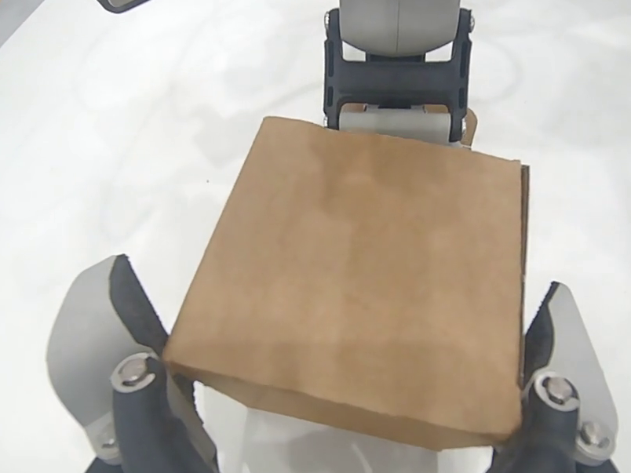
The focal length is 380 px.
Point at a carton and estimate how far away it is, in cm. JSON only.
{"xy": [361, 286], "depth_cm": 9.2}
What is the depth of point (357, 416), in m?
0.089
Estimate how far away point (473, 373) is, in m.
0.085
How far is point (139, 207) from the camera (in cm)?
20.0
